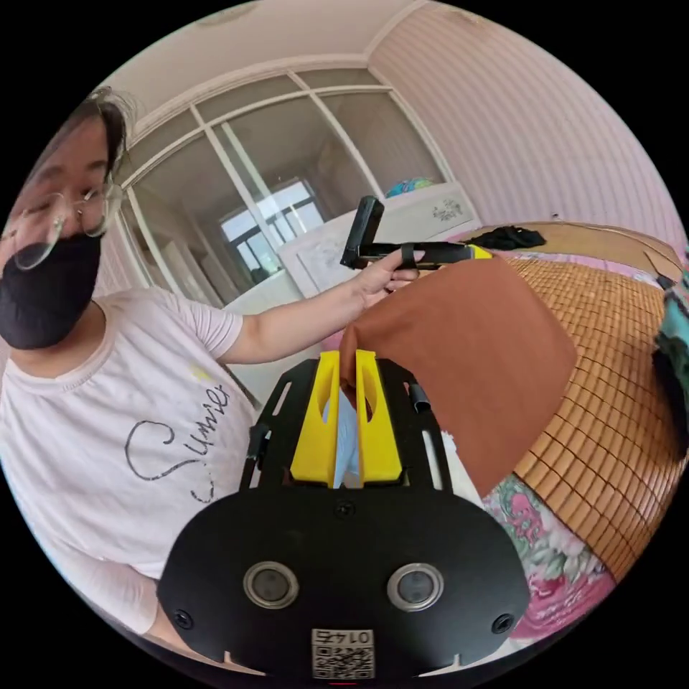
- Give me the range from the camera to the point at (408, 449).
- 64 millimeters
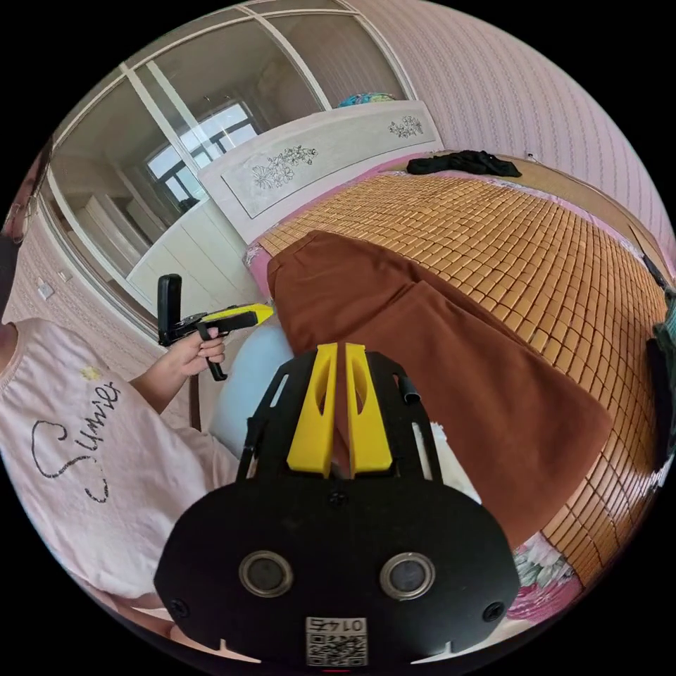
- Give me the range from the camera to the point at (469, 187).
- 517 millimeters
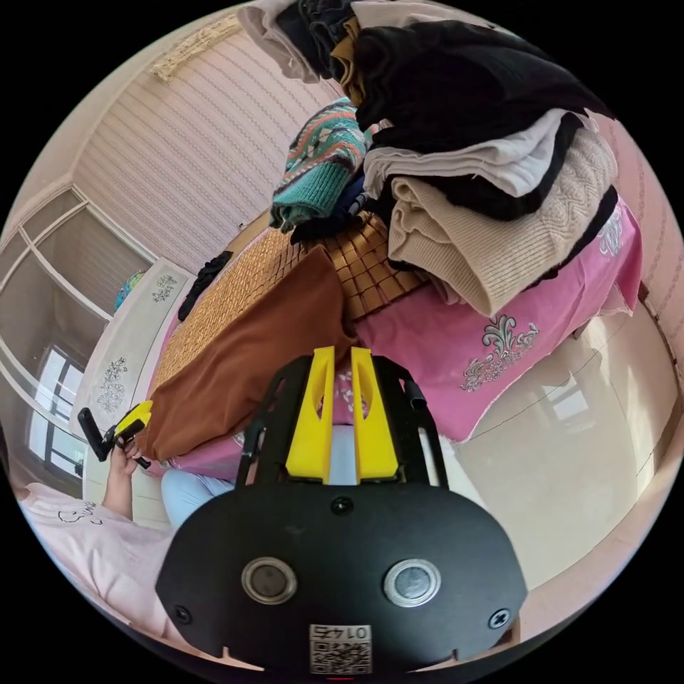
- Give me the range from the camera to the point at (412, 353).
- 202 millimeters
